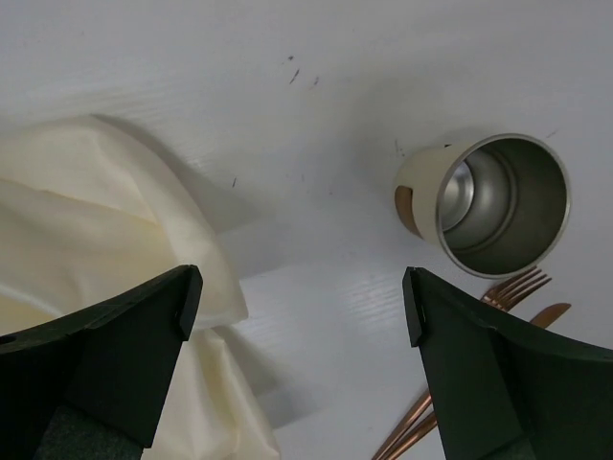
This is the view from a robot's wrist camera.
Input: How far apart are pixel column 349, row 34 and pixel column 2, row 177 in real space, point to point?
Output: It's about 224 mm.
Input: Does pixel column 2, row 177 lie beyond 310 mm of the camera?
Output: No
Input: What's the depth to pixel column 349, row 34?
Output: 245 mm or so.
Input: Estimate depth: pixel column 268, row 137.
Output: 250 mm or so.
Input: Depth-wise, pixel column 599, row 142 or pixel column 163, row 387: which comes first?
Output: Going with pixel column 163, row 387.
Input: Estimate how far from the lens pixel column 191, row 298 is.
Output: Looks like 147 mm.
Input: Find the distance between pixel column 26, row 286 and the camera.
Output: Approximately 172 mm.
